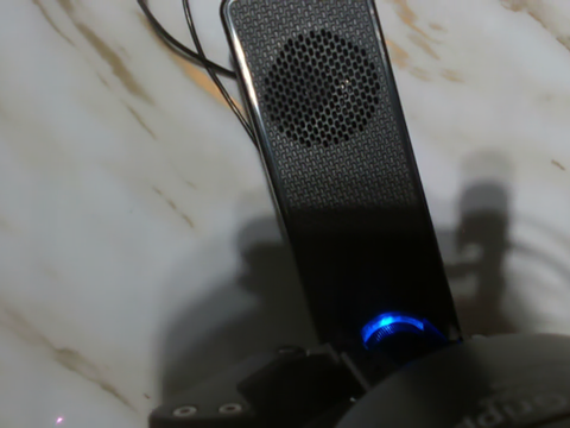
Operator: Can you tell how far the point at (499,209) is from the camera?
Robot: 273 millimeters.
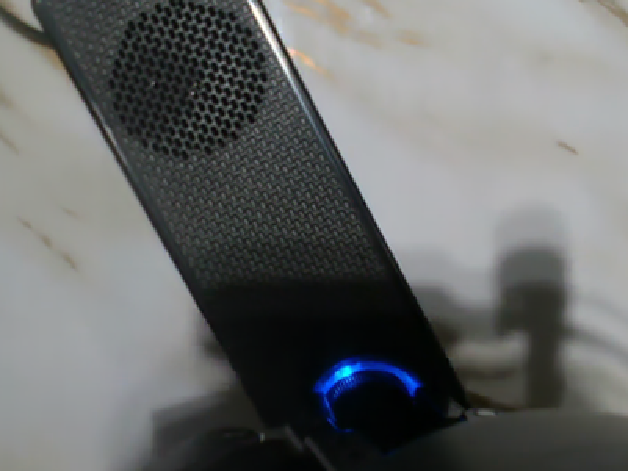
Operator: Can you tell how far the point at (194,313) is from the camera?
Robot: 265 millimeters.
